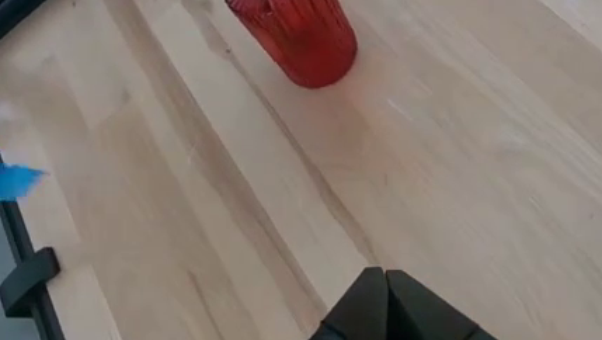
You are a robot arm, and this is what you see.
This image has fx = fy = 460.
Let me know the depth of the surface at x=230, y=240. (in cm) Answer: Roughly 32.6 cm.
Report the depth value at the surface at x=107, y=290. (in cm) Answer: I'd estimate 35.2 cm.
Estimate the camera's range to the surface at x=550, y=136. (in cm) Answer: Close to 26.8 cm.
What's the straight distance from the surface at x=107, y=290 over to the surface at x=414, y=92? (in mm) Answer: I get 270 mm.
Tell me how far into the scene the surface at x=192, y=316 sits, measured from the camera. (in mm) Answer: Depth: 317 mm.
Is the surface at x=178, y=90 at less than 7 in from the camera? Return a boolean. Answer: False
